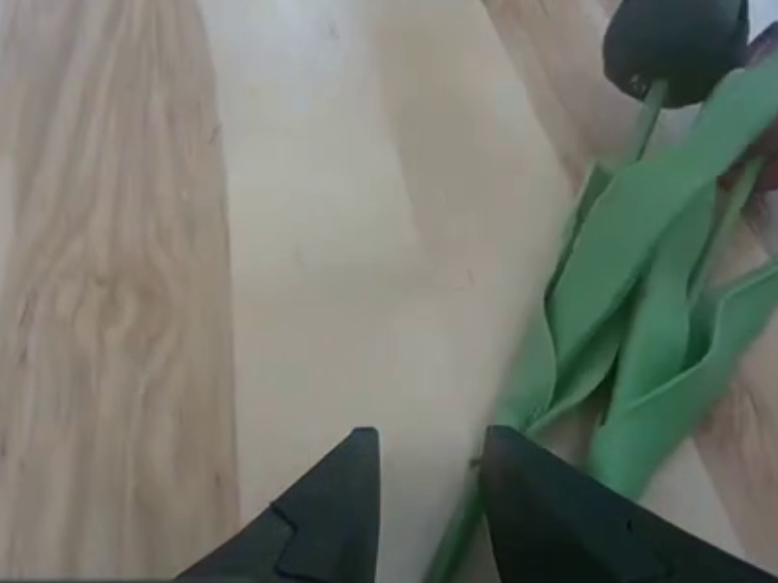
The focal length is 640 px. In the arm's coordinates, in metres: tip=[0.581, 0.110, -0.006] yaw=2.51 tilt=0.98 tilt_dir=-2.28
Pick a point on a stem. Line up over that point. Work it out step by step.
Stem: at (447, 544)
Where the gripper would land: (428, 460)
Gap right in the image ≈ 0.002 m
Gap up in the image ≈ -0.015 m
Image right, in the arm's axes = (cos(yaw), sin(yaw)) = (cos(2.51), sin(2.51)) = (-0.807, 0.590)
Image up, in the arm's axes = (-sin(yaw), cos(yaw)) = (-0.590, -0.807)
Move = gap right · image right + gap up · image up = 0.002 · (-0.807, 0.590) + (-0.015) · (-0.590, -0.807) = (0.007, 0.013) m
New position = tip + move = (0.581, 0.110) + (0.007, 0.013) = (0.588, 0.123) m
Length of the move = √(0.007² + 0.013²) = 0.015 m
Lined up to begin with (within 0.02 m)? 0.015 < 0.02, so yes
